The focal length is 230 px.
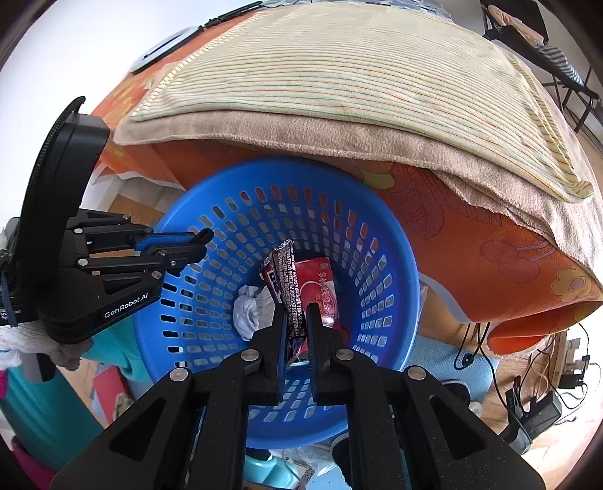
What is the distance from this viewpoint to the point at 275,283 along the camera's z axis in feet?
0.423

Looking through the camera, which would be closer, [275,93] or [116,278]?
[116,278]

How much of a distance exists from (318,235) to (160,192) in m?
0.535

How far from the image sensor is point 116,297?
0.091 meters

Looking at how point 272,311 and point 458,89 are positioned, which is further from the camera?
point 272,311

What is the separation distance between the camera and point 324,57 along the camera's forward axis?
0.169 metres

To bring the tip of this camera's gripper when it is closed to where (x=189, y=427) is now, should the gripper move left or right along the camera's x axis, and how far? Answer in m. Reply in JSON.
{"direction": "left", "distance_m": 0.034}

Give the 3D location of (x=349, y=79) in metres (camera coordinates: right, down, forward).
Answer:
(0.044, -0.141, 0.150)

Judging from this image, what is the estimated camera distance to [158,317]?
19.7 centimetres

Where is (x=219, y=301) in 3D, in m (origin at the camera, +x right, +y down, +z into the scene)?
(-0.113, 0.075, 0.319)

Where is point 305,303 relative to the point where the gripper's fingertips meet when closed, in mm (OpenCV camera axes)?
(12, 39, 197)

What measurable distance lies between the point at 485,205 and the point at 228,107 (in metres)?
0.203

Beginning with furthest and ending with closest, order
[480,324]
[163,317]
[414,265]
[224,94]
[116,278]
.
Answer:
[480,324] → [163,317] → [224,94] → [414,265] → [116,278]

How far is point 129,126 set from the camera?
0.213 m

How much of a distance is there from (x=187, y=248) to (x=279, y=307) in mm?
100

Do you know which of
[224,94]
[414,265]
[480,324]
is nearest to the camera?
[414,265]

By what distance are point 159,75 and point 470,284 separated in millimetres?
512

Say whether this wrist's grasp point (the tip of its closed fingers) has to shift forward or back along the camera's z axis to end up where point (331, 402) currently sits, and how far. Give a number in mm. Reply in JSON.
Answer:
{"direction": "back", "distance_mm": 64}

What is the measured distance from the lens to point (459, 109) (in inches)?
4.99

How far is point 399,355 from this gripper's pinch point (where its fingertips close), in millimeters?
74

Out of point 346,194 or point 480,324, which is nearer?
point 346,194

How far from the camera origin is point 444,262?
20.6 cm

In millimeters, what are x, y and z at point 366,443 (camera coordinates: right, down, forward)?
(16, 46, 39)

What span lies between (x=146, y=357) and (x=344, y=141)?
232mm

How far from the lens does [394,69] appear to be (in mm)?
149

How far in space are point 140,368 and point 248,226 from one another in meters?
0.290

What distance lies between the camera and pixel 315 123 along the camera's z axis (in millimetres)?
143
